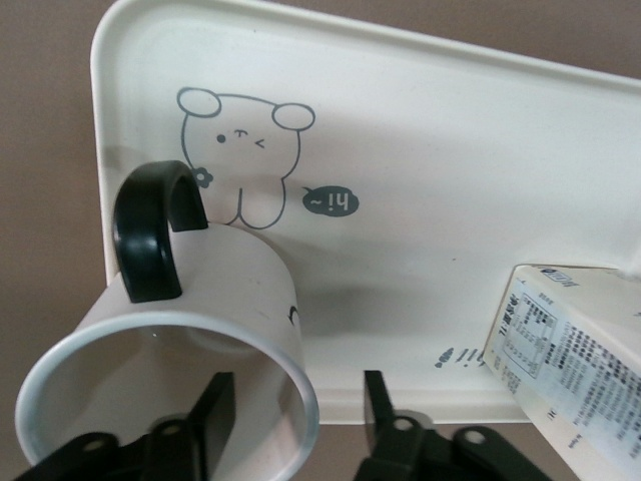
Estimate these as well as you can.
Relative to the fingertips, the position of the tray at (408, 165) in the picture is higher.
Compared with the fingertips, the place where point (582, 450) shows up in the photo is lower.
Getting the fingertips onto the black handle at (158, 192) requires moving 0.04 m left, 0.08 m up and 0.04 m back.
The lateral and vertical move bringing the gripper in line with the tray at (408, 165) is 0.05 m right and 0.10 m up.
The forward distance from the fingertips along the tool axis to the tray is 0.03 m.
